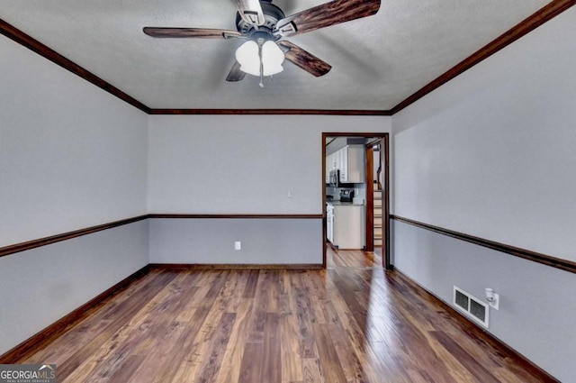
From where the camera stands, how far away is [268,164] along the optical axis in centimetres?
394

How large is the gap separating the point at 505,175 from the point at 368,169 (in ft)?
10.6

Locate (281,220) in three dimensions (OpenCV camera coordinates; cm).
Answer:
(-10, 43, 393)

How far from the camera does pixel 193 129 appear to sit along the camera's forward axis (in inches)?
154

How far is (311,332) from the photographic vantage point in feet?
7.40

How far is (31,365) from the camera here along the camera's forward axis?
184cm

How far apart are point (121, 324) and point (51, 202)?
122cm

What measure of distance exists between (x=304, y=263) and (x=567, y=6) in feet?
11.5

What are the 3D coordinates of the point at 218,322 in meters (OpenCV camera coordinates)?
(-0.64, 1.19, 2.41)

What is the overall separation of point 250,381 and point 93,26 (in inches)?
105

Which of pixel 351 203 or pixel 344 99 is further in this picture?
pixel 351 203

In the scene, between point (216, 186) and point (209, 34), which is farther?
point (216, 186)

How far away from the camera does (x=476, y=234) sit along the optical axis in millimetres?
2301

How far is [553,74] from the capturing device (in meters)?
1.67

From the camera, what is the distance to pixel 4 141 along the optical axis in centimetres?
189

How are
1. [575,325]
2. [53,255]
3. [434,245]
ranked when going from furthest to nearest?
[434,245] → [53,255] → [575,325]

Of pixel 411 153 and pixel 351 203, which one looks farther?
pixel 351 203

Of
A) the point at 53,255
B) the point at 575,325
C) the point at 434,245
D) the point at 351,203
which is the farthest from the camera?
the point at 351,203

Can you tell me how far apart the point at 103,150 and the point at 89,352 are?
6.52ft

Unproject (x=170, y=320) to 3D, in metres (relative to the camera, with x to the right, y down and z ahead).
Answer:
(-1.09, 1.19, 2.45)

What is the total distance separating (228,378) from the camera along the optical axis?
1720 millimetres

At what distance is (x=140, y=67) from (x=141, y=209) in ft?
6.61

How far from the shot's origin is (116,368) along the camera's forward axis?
1817 millimetres
